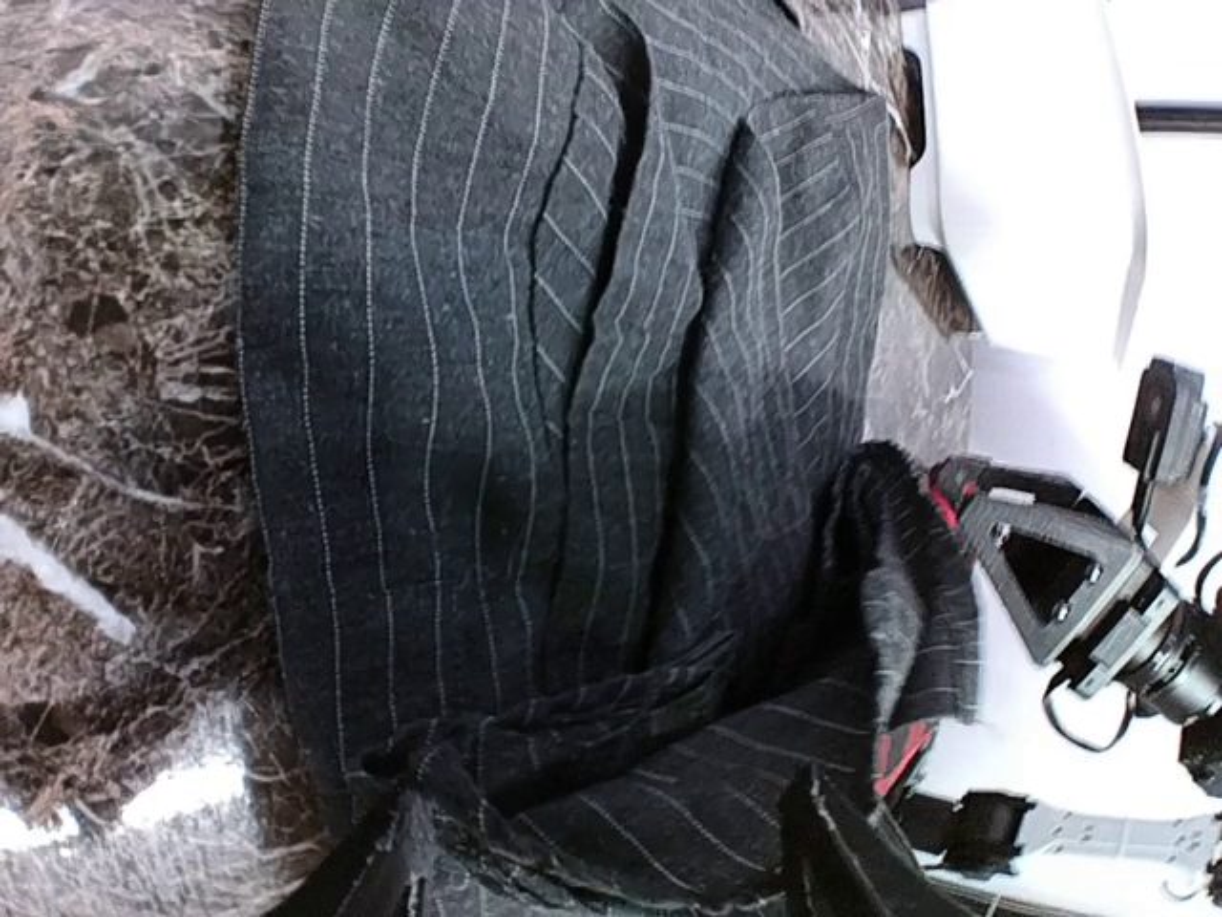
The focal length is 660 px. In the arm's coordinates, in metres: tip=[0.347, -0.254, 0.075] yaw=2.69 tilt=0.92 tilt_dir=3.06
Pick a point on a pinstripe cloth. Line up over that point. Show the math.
Pinstripe cloth: at (600, 581)
Where the gripper would land: (430, 715)
Offset right in the image ≈ 0.049 m
Offset up in the image ≈ 0.017 m
Image right, in the arm's axes = (cos(yaw), sin(yaw)) = (cos(2.69), sin(2.69)) = (-0.900, 0.436)
Image up, in the arm's axes = (-sin(yaw), cos(yaw)) = (-0.436, -0.900)
Move = offset right · image right + offset up · image up = 0.049 · (-0.900, 0.436) + 0.017 · (-0.436, -0.900) = (-0.052, 0.006) m
Goal = tip + move = (0.347, -0.254) + (-0.052, 0.006) = (0.295, -0.248) m
Length of the move = √((-0.052)² + 0.006²) = 0.052 m
Lined up to begin with (within 0.02 m)? 0.052 ≥ 0.02, so no
